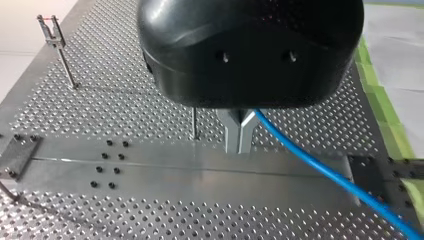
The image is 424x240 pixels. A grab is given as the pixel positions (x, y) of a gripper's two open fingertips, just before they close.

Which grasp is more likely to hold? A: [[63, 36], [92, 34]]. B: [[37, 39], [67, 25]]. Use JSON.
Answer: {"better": "B", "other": "misses"}

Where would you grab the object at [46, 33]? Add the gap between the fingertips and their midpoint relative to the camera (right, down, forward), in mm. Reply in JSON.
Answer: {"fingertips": [[41, 36], [60, 26]], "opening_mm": 44, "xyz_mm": [-311, -186, 578]}

